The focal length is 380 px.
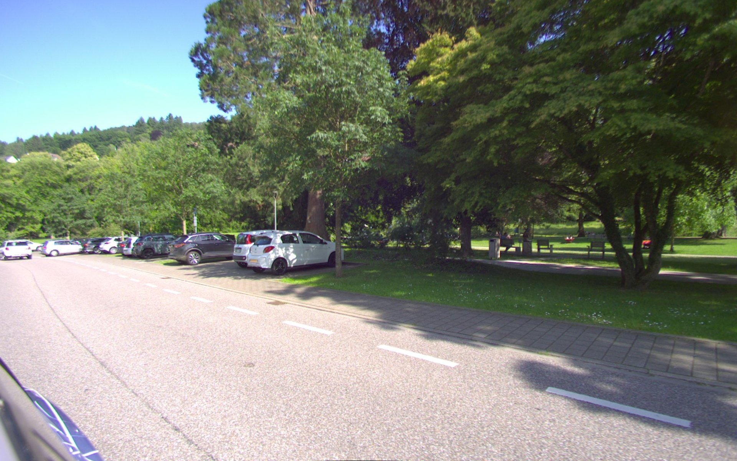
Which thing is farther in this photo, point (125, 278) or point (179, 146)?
point (179, 146)

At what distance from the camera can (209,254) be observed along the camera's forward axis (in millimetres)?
19432

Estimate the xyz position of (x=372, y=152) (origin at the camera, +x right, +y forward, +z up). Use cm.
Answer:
(29, 1173, 229)

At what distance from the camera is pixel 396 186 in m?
12.0

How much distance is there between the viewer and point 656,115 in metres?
5.64

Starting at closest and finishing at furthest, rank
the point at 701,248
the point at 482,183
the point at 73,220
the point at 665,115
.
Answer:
the point at 665,115 < the point at 482,183 < the point at 701,248 < the point at 73,220

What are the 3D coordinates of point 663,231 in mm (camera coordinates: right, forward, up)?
(7195, 9150, -56)

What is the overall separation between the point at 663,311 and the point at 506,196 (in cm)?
330

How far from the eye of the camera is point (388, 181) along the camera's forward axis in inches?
438

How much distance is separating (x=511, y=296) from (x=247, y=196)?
22.4 metres

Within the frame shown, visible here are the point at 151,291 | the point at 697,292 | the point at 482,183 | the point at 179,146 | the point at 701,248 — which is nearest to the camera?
the point at 482,183

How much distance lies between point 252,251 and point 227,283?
1.84 meters

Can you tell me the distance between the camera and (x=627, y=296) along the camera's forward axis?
8128mm

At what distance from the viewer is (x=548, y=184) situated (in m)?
7.77

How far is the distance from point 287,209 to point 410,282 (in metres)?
29.5

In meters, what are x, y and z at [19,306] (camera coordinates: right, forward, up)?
(-7.76, 8.64, -1.70)

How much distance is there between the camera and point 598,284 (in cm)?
1088

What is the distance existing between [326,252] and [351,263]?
134 centimetres

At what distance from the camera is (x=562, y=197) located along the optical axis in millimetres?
11054

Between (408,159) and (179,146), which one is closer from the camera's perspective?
(408,159)

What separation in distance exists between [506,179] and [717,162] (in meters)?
4.62

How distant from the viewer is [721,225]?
29.8 m

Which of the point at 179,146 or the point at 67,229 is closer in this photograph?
the point at 179,146
